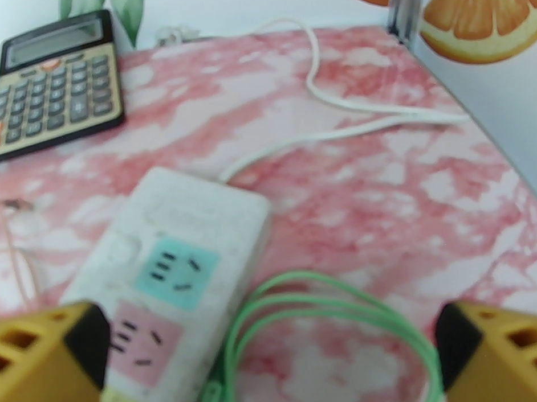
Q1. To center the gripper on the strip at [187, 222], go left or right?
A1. Left, judging by the image.

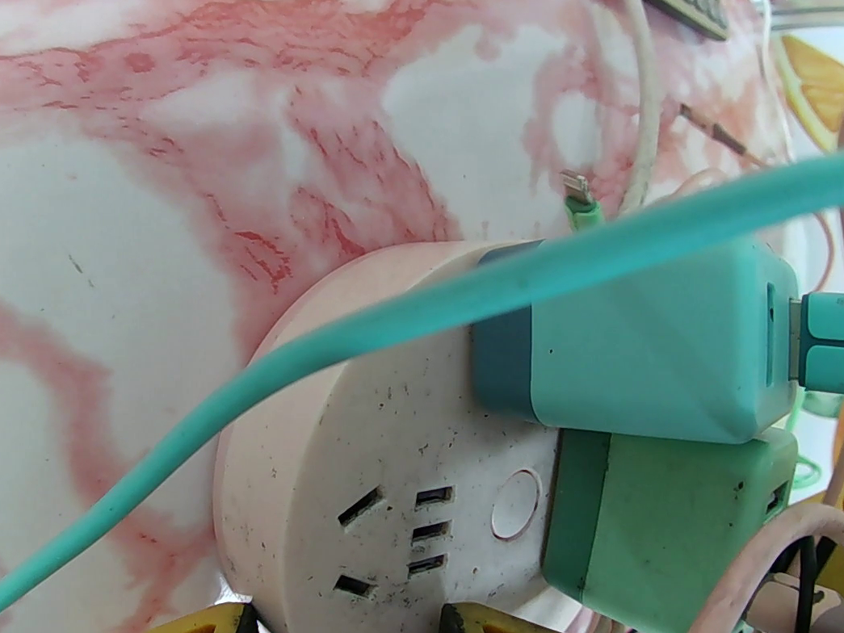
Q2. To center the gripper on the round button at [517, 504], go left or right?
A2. Right, judging by the image.

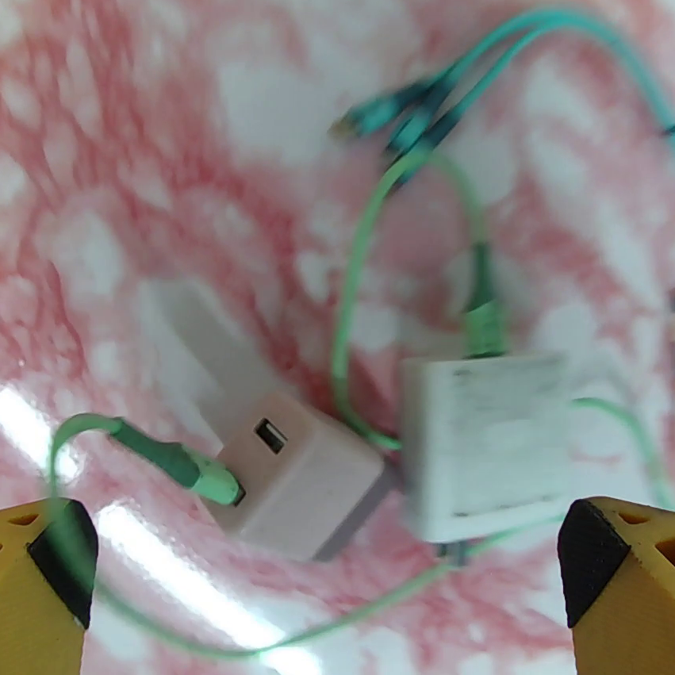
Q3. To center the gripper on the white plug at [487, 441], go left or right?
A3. Right, judging by the image.

